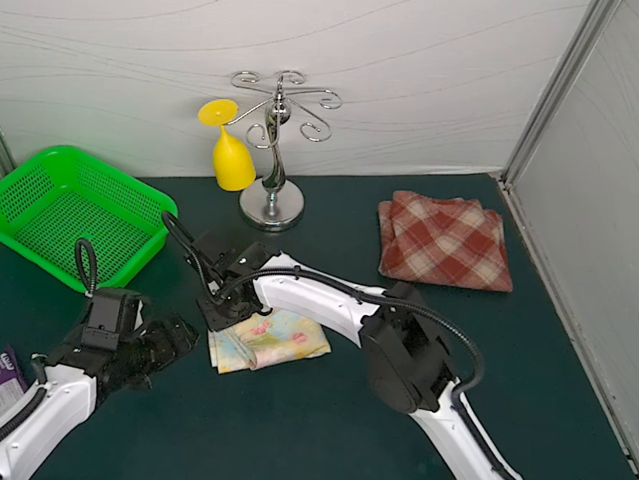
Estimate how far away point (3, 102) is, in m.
1.104
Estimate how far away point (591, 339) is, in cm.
101.9
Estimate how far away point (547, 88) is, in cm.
109.7
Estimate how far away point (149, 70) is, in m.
1.045
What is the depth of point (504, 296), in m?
1.038
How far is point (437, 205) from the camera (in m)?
1.140
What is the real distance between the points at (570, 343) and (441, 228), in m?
0.318
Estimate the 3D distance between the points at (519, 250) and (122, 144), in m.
0.906
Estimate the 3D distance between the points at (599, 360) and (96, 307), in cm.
93.4
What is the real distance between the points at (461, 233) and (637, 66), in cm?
41.4
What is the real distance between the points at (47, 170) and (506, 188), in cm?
108.3
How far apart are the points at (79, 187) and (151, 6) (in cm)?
45.4
